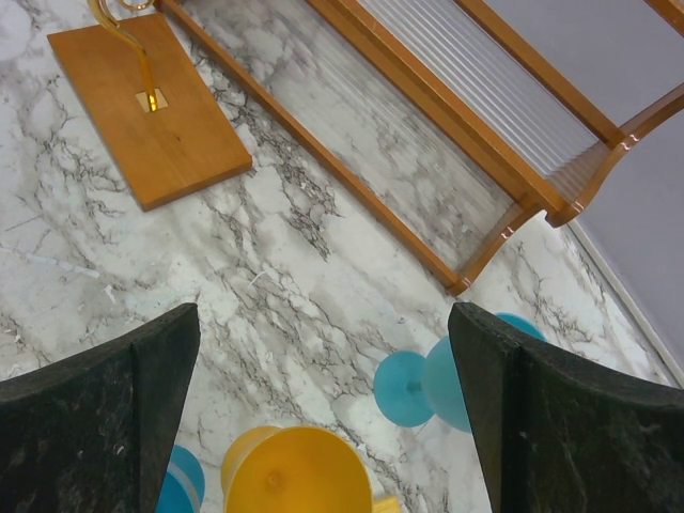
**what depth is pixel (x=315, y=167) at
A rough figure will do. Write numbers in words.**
forty-nine centimetres

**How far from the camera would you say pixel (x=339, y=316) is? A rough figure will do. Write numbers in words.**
forty-four centimetres

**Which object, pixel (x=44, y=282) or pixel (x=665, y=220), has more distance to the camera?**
pixel (x=665, y=220)

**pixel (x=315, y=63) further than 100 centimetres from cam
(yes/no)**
no

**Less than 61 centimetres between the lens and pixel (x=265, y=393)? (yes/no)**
yes

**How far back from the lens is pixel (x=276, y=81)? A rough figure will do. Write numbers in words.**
fifty-one centimetres

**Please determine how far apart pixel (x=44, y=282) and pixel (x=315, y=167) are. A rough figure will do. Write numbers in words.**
twenty-nine centimetres

